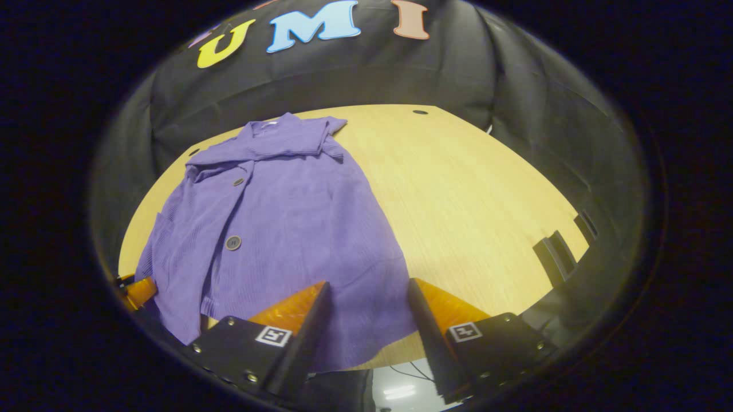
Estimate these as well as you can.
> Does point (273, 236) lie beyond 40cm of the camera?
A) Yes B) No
B)
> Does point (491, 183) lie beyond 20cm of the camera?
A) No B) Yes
B)
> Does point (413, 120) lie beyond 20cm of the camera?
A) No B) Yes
B)
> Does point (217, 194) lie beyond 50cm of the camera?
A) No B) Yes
A)
